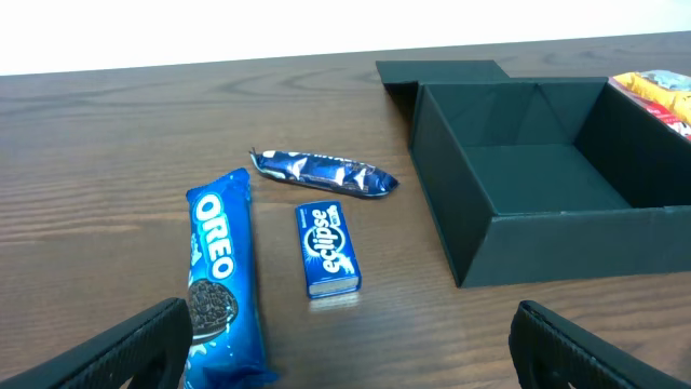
- the Oreo pack located at column 227, row 358 z distance from camera: 19 centimetres
- the Oreo pack located at column 227, row 358 lateral position vs fingertips: 6 centimetres left
- tool-frame up/down offset to the Oreo pack located at column 227, row 358: 9 centimetres down
